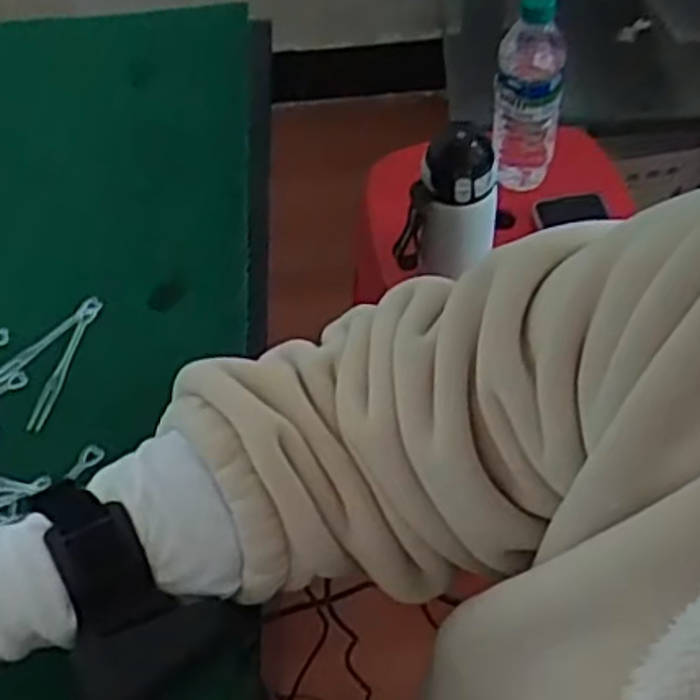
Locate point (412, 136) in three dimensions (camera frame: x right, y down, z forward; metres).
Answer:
(0.120, -0.408, 1.756)

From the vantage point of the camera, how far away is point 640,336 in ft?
0.958

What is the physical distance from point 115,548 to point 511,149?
66.6cm

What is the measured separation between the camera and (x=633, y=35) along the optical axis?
1.163 m

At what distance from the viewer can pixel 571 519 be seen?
326 mm

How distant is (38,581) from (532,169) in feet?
2.402

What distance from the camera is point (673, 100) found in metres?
1.072

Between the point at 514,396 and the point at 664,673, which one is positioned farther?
the point at 514,396

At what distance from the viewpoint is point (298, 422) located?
40.8 cm

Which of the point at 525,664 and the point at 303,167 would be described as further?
the point at 303,167

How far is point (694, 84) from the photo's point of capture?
3.505 ft

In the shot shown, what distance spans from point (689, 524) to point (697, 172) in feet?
4.120

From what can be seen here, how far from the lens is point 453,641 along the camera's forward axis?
41.6cm

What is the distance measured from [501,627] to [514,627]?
1.1 centimetres

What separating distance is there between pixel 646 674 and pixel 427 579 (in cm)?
24.6

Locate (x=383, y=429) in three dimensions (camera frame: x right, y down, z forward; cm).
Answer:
(1.4, 3.3, 38.3)

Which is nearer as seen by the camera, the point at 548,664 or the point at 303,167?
the point at 548,664

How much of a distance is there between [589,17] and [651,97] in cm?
16.0

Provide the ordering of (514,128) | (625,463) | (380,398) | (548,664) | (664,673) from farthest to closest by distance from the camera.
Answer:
(514,128) > (380,398) > (548,664) > (625,463) > (664,673)

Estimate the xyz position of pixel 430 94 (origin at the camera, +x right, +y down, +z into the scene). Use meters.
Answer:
(0.152, -0.481, 1.729)

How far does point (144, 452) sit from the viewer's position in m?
0.426

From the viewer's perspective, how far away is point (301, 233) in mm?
1677

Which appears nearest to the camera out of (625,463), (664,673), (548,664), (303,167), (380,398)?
(664,673)
